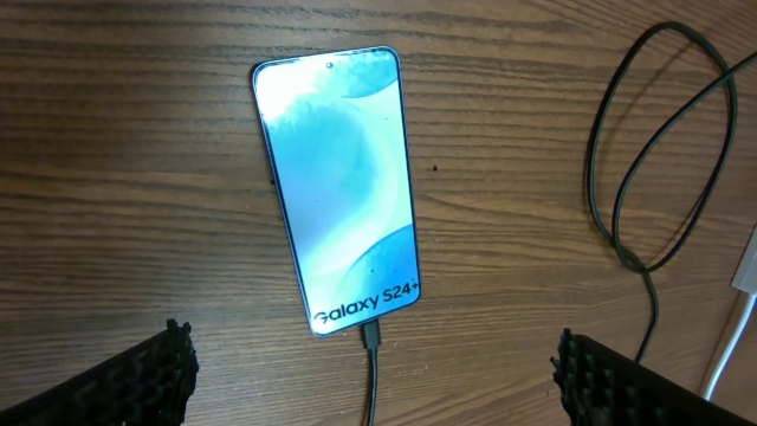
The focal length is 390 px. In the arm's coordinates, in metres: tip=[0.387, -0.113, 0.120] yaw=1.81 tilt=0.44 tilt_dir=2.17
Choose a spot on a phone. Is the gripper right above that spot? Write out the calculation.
Phone: pixel (327, 95)
Where the gripper would land: (283, 212)
Error right in the picture ≈ 0.025 m
Error up in the picture ≈ 0.060 m
Picture right, in the arm's axes = (cos(yaw), sin(yaw)) = (cos(1.81), sin(1.81)) = (-0.237, 0.972)
Picture up, in the arm's axes = (-sin(yaw), cos(yaw)) = (-0.972, -0.237)
Move = error right × picture right + error up × picture up = 0.025 × (-0.237, 0.972) + 0.060 × (-0.972, -0.237) = (-0.064, 0.010) m
Goal = tip + move = (0.387, -0.113) + (-0.064, 0.010) = (0.323, -0.103) m
Distance to move = √((-0.064)² + 0.010²) = 0.065 m
Lined up (within 0.02 m)? 0.065 ≥ 0.02, so no
